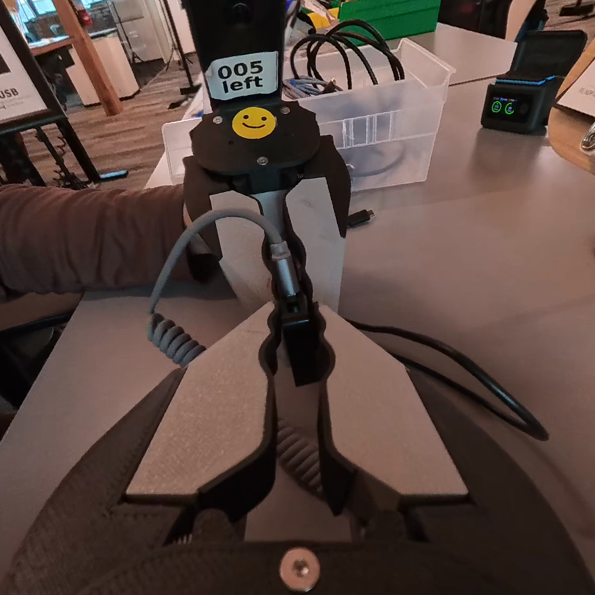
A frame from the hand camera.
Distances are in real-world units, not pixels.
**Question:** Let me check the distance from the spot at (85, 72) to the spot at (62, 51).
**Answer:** 2906mm.

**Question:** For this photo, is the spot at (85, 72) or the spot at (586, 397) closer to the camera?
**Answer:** The spot at (586, 397).

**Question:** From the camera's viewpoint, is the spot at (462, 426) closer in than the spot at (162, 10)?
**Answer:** Yes.

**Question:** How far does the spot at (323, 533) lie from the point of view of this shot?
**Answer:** 150mm.

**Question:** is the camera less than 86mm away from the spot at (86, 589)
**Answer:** Yes.

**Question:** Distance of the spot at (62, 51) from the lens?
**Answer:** 2460mm.

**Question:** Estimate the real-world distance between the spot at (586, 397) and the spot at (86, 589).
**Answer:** 236mm.

